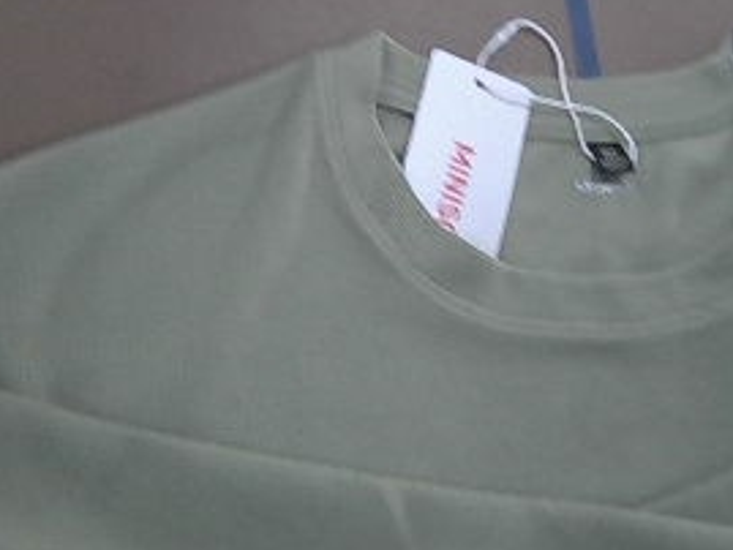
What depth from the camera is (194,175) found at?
40.6 centimetres

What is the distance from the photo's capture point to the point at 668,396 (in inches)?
17.47

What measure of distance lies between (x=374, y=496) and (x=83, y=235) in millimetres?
120

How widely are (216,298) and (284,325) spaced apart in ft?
0.08

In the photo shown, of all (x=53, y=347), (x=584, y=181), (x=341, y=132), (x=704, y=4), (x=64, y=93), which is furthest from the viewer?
(x=704, y=4)

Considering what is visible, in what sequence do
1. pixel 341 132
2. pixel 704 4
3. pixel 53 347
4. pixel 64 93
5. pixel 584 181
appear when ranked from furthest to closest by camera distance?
pixel 704 4
pixel 584 181
pixel 341 132
pixel 64 93
pixel 53 347

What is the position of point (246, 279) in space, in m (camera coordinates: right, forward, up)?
(-0.038, 0.400, -0.001)

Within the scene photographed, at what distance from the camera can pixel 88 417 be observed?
14.46 inches

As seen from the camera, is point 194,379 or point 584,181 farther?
point 584,181

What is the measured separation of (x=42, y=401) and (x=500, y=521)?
5.78 inches

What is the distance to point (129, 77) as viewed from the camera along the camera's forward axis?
0.41 m

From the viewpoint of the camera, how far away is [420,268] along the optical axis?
1.396 feet

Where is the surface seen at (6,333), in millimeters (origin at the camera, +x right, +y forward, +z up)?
(-104, 373, -17)

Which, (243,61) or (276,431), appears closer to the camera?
(276,431)

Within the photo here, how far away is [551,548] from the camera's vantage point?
413 mm

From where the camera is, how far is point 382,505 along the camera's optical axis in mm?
394

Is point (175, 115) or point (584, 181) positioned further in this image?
point (584, 181)

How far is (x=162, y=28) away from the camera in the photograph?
1.380 feet

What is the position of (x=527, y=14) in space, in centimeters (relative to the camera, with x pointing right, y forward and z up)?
(6.1, 47.9, 10.0)

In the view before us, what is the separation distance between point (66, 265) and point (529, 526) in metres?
0.17

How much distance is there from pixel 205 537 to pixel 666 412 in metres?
0.17

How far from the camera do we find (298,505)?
0.39 meters

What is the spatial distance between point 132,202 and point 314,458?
0.319ft
